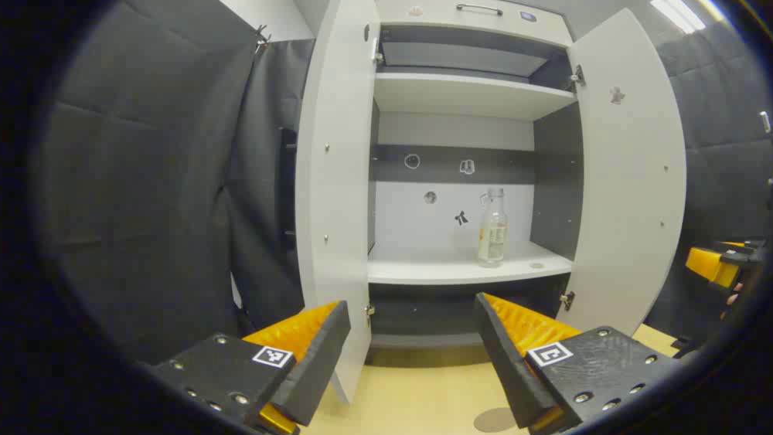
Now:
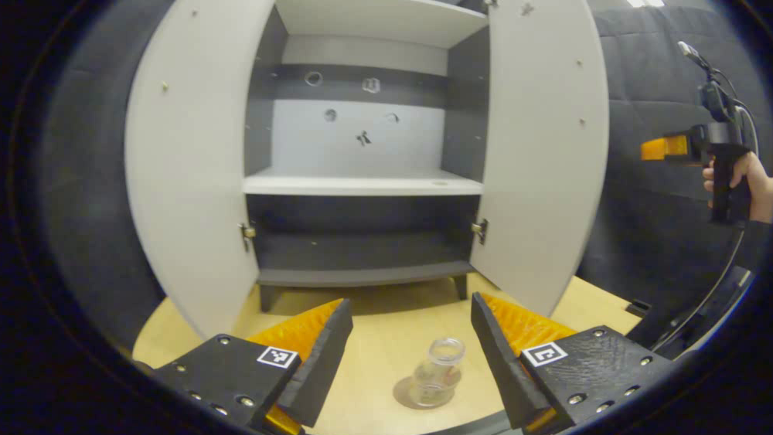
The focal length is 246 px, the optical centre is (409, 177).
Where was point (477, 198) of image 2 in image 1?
[567, 275]
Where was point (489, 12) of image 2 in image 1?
[577, 90]
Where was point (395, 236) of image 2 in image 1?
hidden
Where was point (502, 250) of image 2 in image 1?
[584, 317]
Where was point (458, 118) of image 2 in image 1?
[546, 192]
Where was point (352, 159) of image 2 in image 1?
[452, 240]
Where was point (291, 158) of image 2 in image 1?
[396, 241]
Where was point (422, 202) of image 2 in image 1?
hidden
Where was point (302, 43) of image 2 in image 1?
[395, 122]
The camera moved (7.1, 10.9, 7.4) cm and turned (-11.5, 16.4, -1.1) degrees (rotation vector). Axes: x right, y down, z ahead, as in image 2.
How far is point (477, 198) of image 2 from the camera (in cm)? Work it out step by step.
In image 1: (567, 275)
Lens distortion: too large to triangulate
Depth by eye ≈ 51.7 cm
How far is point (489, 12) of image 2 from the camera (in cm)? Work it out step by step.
In image 1: (577, 90)
Lens distortion: too large to triangulate
Depth by eye ≈ 43.3 cm
